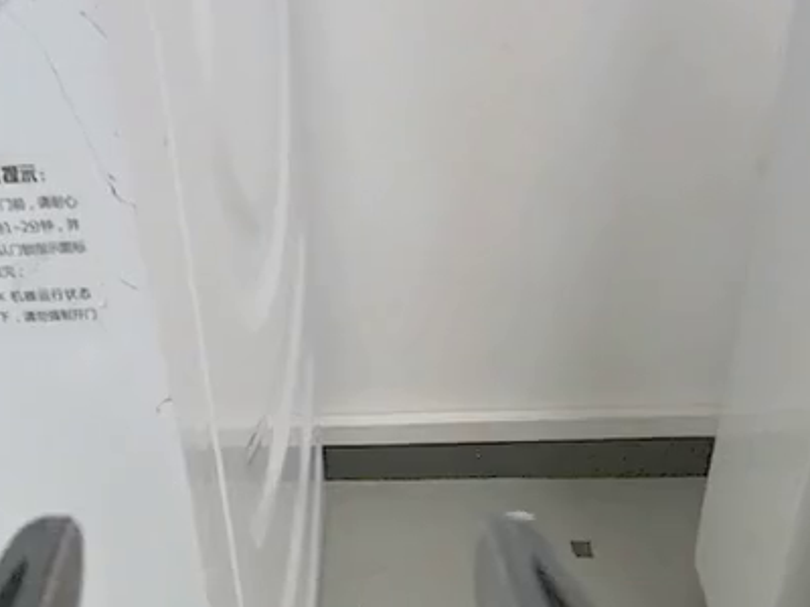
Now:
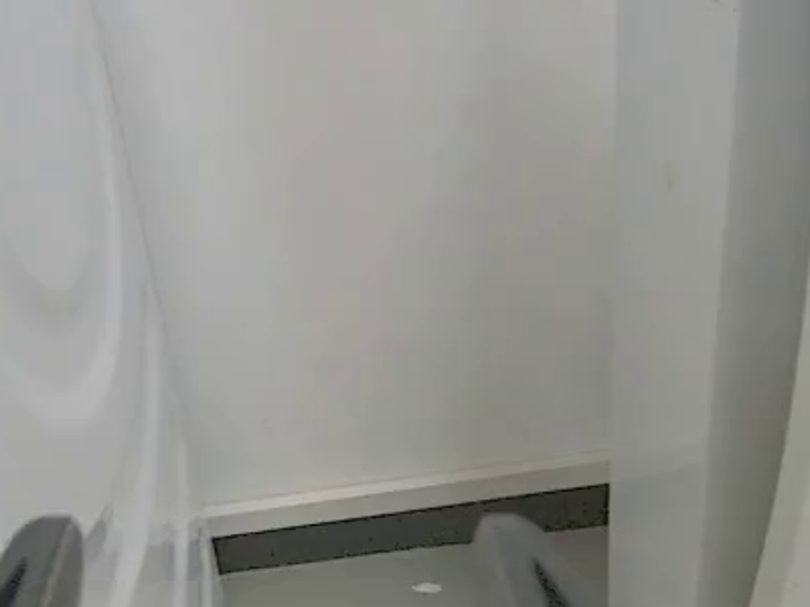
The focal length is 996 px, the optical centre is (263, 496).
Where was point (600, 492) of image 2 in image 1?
[703, 444]
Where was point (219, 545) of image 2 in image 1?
[329, 453]
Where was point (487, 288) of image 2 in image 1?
[621, 236]
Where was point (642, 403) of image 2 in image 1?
[764, 364]
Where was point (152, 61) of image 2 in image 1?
out of view
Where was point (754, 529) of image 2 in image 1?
out of view
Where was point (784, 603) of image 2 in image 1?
out of view
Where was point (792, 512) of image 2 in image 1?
out of view
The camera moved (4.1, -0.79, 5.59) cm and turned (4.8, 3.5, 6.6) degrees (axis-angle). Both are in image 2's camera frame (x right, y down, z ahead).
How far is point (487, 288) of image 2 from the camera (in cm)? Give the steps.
Match in image 1: (621, 236)
Lens distortion: small
Corrected for the turn = (621, 236) rotated by (-4.8, -3.5, -6.6) degrees = (522, 293)
Parallax in x = 522 − 487 = 35 px
Pixels from centre = 522 − 263 = 259 px
Depth = (focal length × move right − pixels from centre × move ahead) / parallax = (996 × 4.1 − 259 × 5.59) / 35 = (4083.6 − 1447.81) / 35 = 2635.79 / 35 = 75.3 cm
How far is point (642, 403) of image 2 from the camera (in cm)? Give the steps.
Match in image 1: (764, 364)
Lens distortion: small
Corrected for the turn = (764, 364) rotated by (-4.8, -3.5, -6.6) degrees = (673, 399)
Parallax in x = 673 − 642 = 31 px
Pixels from centre = 673 − 263 = 410 px
Depth = (focal length × move right − pixels from centre × move ahead) / parallax = (996 × 4.1 − 410 × 5.59) / 31 = (4083.6 − 2291.9) / 31 = 1791.7 / 31 = 57.8 cm
